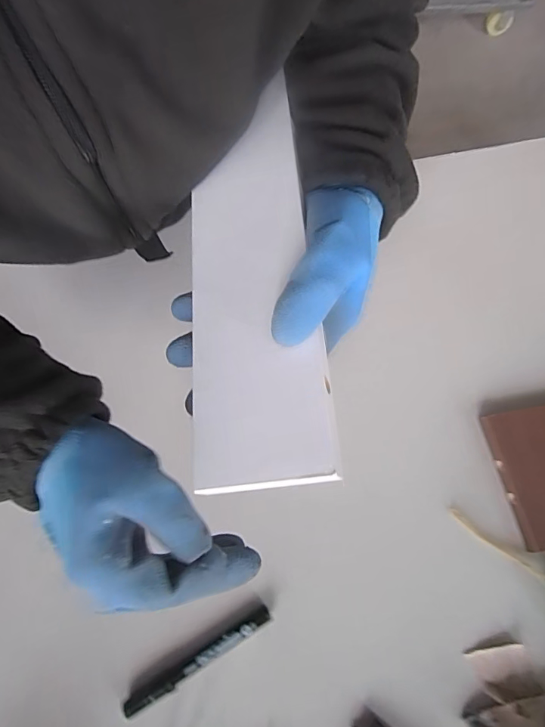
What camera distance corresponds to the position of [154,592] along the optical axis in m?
0.23

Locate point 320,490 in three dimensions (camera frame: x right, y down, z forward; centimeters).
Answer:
(5.0, 13.2, 45.2)

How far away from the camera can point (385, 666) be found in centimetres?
39.6

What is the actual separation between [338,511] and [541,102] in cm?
198.9

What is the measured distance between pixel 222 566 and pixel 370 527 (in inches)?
9.05

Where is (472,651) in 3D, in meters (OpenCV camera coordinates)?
(0.181, 0.261, 0.400)

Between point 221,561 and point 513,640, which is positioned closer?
point 221,561

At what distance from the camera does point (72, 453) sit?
0.23 metres

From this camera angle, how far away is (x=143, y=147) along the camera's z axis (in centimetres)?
23.7

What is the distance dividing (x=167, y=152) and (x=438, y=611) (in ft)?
1.47

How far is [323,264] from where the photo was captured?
229 mm

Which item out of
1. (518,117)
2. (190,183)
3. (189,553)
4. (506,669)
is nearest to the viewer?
(189,553)

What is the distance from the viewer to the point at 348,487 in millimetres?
455

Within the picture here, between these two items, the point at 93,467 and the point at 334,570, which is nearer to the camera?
the point at 93,467

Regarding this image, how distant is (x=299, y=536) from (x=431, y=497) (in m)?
0.14

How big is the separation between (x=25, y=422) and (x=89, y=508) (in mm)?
59

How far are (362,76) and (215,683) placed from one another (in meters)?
0.51

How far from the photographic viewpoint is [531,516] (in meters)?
0.42

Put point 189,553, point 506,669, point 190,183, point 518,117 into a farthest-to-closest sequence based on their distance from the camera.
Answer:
point 518,117
point 506,669
point 190,183
point 189,553

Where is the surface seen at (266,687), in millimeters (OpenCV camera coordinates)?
(-6, 287, 388)

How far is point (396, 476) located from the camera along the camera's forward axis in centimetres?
45.5

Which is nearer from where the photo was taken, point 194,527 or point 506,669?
point 194,527

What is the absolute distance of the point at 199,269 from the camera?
291 mm
